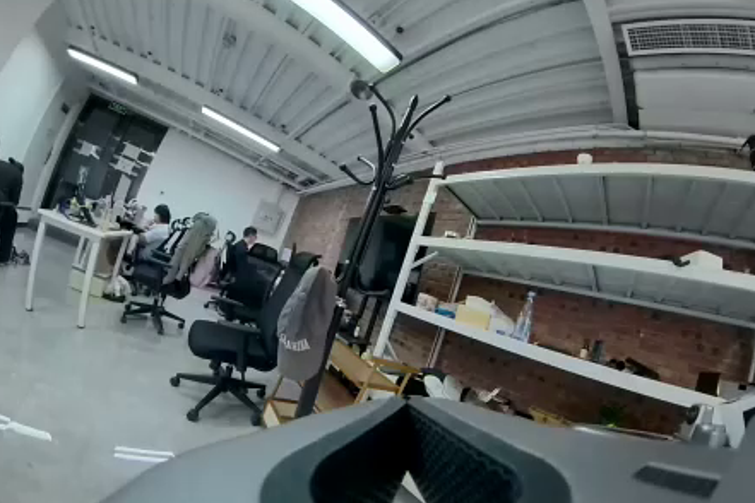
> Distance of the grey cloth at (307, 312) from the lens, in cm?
57.9
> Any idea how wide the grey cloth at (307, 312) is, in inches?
4.5
